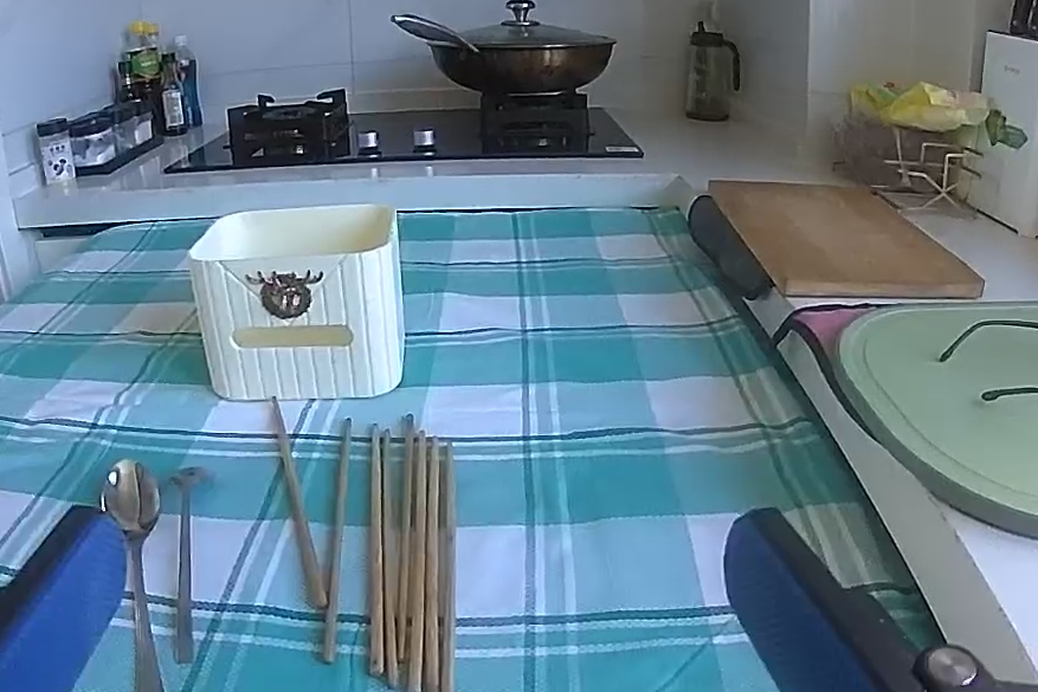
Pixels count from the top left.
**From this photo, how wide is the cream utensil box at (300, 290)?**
My estimate is 6.3 inches.

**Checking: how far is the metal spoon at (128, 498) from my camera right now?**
Roughly 17.2 inches from the viewpoint.

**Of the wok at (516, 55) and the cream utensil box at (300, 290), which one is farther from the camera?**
the wok

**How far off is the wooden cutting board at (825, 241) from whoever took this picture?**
The depth is 24.6 inches.

